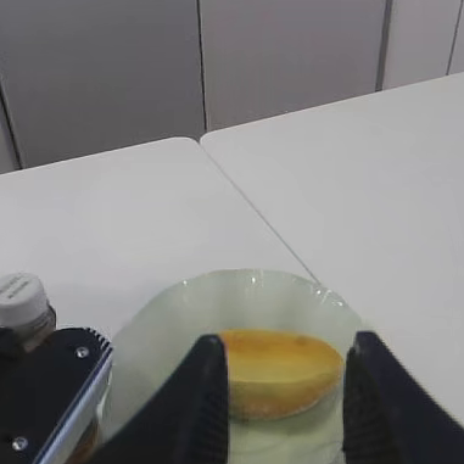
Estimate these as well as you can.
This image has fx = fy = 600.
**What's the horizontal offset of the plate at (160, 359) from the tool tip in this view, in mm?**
left 100 millimeters

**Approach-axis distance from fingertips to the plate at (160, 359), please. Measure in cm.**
31.7 centimeters

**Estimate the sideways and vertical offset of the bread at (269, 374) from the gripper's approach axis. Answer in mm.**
left 7 millimeters; down 220 millimeters

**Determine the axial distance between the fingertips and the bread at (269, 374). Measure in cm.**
26.9 centimeters

